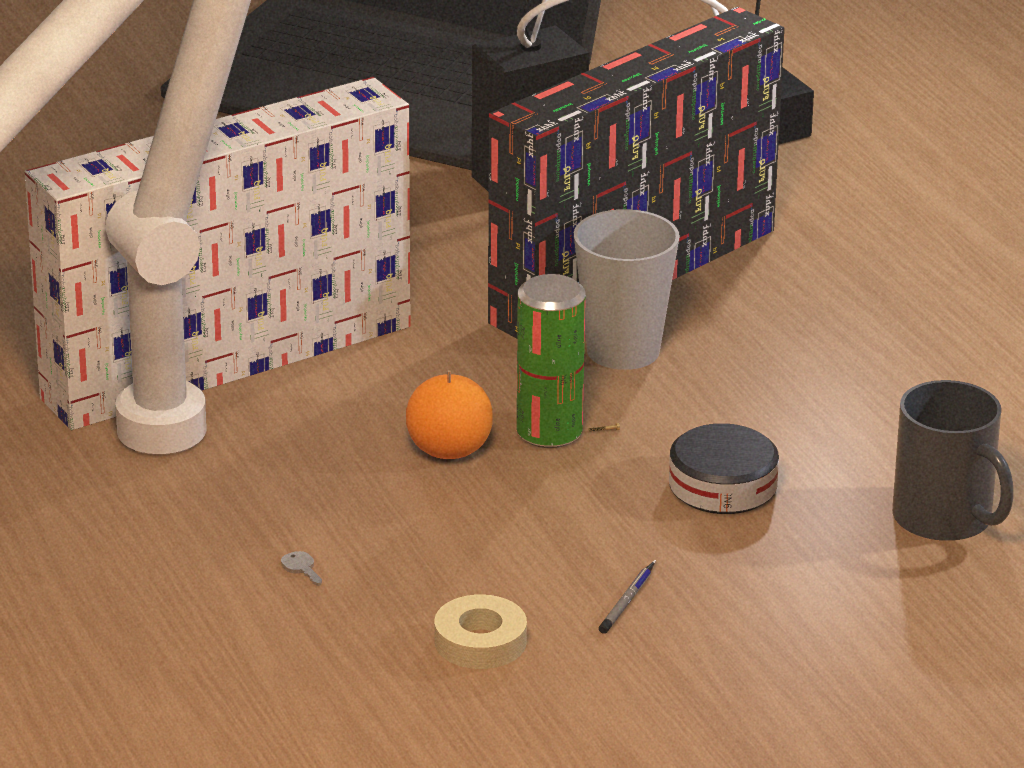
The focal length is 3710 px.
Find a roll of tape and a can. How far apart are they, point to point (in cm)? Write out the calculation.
Roll of tape: at (480, 644), depth ≈ 269.0 cm
Can: at (723, 468), depth ≈ 286.4 cm
Gap in the image plane ≈ 22.4 cm
Depth gap = 286.4 − 269.0 = 17.4 cm
Total distance = √(gap in the image plane² + depth gap²) = √(22.4² + 17.4²) = 28.4 cm
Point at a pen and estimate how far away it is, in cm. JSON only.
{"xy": [626, 598], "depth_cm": 276.2}
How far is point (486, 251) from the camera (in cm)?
322.4
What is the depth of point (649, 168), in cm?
310.0
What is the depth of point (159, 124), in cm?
282.8
